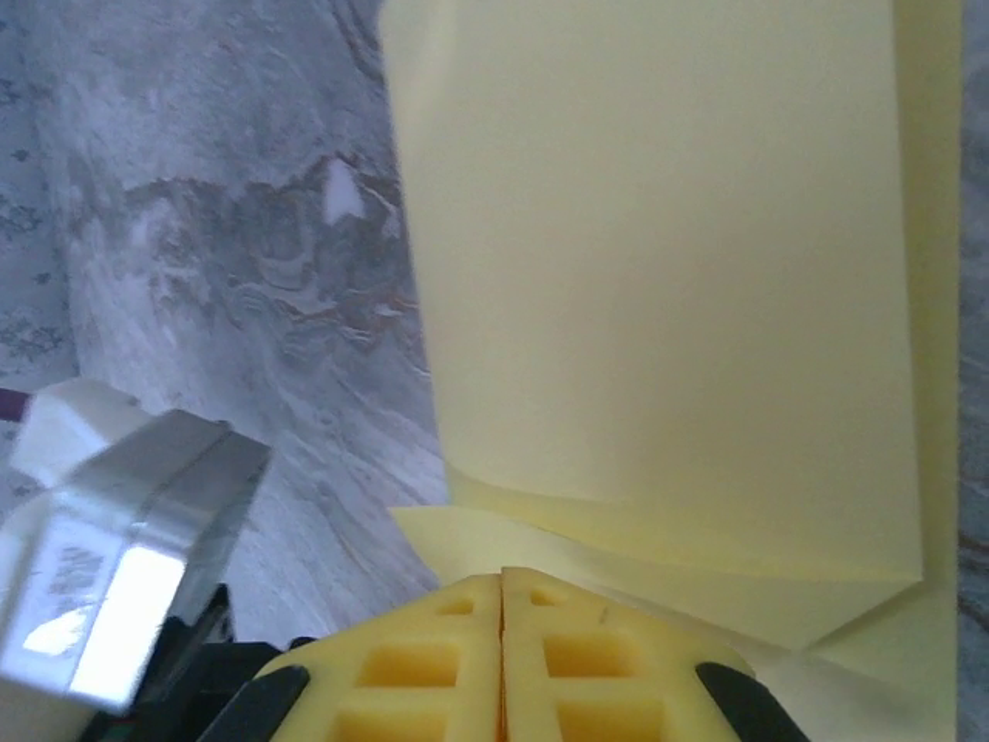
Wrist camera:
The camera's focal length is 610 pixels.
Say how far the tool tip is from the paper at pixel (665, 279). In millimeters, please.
Around 57 millimeters

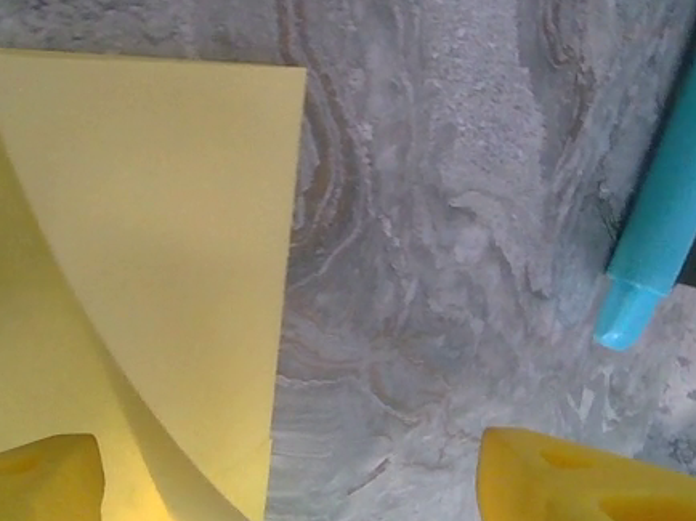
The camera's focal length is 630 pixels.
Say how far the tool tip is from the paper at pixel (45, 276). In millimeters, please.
Around 57 millimeters

